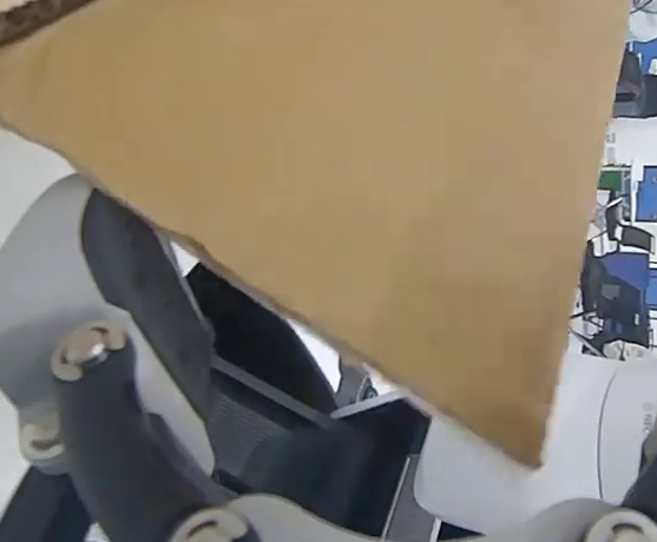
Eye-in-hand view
For this image, determine the depth of pixel (490, 504). In millimeters, please.
=> 526
Give the depth of pixel (12, 187) relative to the camera. In millimeters, please.
=> 273
what is distance of pixel (59, 302) to the camera
In millimeters, please.
=> 94
I want to know how far pixel (152, 476) is from the camera. In millimeters, please.
=> 79
distance camera pixel (30, 394)
In millimeters, please.
=> 95
What's the depth of pixel (127, 346) in this frame, in millimeters?
=> 90
